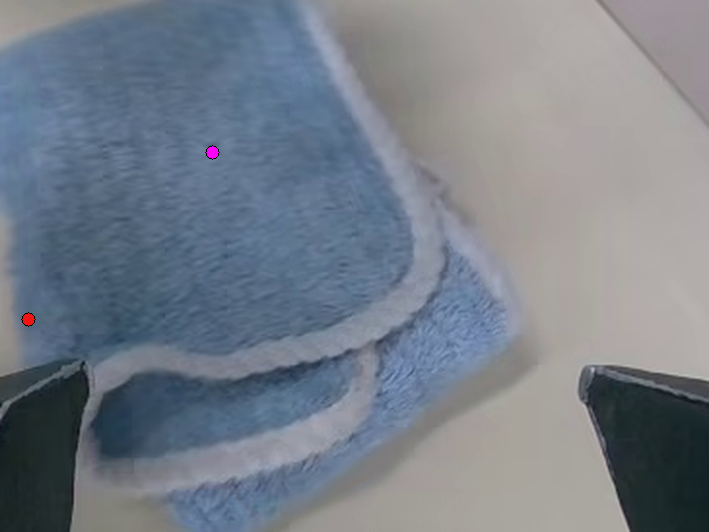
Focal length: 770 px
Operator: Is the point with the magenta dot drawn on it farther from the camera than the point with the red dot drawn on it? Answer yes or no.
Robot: yes
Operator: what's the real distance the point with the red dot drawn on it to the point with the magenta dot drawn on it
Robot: 81 mm
